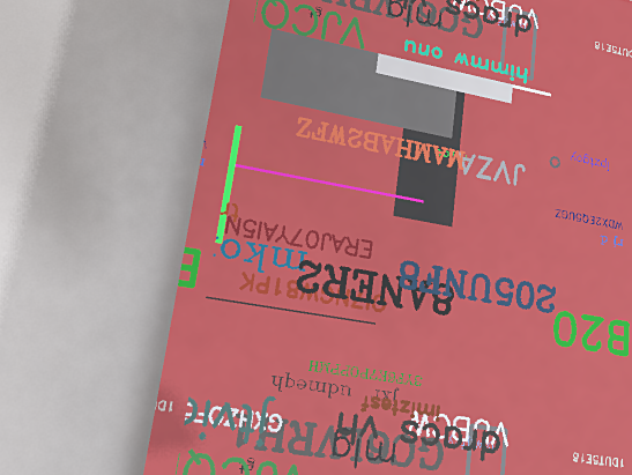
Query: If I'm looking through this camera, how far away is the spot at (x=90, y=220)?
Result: around 17.3 centimeters
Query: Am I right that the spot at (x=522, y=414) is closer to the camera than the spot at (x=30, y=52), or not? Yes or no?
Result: yes
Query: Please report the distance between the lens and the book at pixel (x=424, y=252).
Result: around 15.5 centimeters
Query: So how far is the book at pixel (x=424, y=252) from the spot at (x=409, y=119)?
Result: around 3.4 centimeters
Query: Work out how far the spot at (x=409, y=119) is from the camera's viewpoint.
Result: around 16.1 centimeters
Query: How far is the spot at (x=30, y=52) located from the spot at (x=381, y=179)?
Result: around 10.5 centimeters
